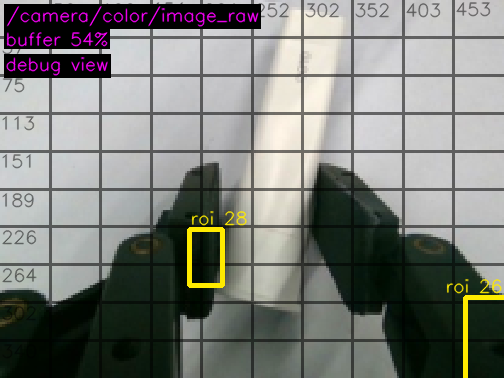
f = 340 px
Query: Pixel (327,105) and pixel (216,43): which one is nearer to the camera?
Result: Pixel (327,105).
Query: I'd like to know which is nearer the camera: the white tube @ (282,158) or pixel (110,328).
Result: Pixel (110,328).
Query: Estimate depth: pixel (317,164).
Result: Approximately 9.1 cm.
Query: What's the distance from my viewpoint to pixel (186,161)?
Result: Approximately 11.8 cm.
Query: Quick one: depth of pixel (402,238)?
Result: Approximately 7.2 cm.
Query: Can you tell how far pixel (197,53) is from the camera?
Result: Approximately 12.8 cm.
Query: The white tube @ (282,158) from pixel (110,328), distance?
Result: Approximately 5.5 cm.
